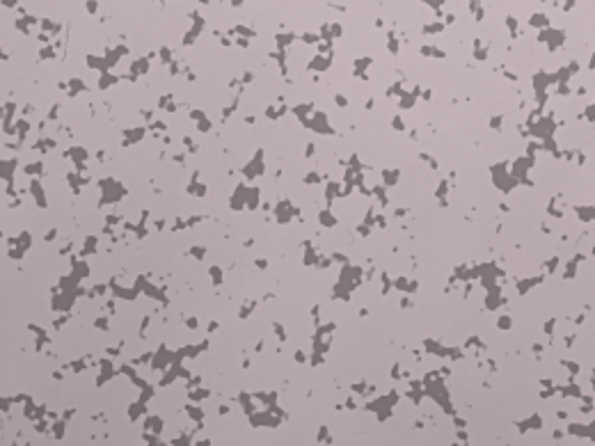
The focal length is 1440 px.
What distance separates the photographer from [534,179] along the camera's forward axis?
1.360ft

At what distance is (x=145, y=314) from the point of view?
410 mm

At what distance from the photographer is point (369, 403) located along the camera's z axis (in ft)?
1.35

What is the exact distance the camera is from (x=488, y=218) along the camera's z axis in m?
0.41

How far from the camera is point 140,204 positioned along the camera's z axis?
411mm
